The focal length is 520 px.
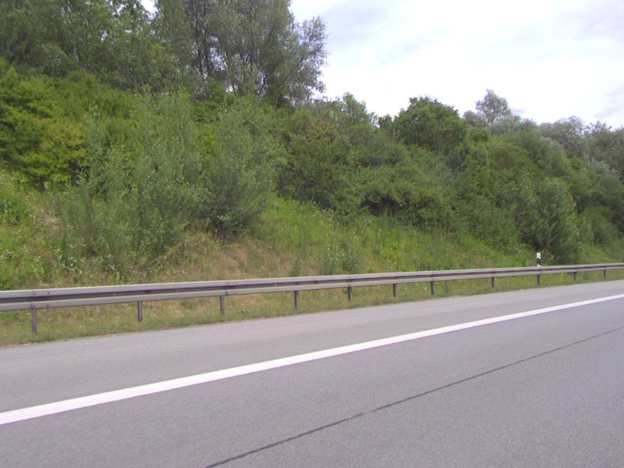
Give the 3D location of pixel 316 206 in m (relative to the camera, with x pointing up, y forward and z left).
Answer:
(1.19, 23.98, -0.15)

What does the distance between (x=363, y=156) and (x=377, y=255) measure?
739 cm

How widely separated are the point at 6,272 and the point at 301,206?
46.1 feet

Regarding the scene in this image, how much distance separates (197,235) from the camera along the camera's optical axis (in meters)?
16.1

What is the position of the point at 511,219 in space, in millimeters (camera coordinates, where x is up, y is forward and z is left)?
(814, 31984, -11292)

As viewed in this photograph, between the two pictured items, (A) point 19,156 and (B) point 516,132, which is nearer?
(A) point 19,156

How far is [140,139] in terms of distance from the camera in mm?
15709

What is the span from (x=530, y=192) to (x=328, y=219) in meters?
17.2

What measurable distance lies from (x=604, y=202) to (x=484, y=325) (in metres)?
45.7

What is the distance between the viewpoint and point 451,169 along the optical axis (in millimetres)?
32114

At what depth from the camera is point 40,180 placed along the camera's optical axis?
1588cm

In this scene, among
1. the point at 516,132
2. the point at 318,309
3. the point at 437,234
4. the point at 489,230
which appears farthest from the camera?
the point at 516,132

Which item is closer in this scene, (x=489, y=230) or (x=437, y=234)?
(x=437, y=234)

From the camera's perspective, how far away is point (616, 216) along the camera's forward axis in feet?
161

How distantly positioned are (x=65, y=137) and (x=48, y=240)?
522cm

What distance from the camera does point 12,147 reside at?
15.5 m

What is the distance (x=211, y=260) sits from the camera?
648 inches

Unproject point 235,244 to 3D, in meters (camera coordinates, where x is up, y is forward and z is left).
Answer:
(-0.33, 16.52, 2.46)

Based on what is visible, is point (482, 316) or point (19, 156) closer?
point (482, 316)

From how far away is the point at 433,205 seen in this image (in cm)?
3003

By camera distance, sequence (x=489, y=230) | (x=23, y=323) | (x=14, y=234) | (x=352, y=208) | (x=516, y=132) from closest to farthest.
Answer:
(x=23, y=323)
(x=14, y=234)
(x=352, y=208)
(x=489, y=230)
(x=516, y=132)

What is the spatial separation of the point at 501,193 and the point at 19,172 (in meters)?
29.1

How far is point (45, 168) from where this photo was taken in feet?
50.7
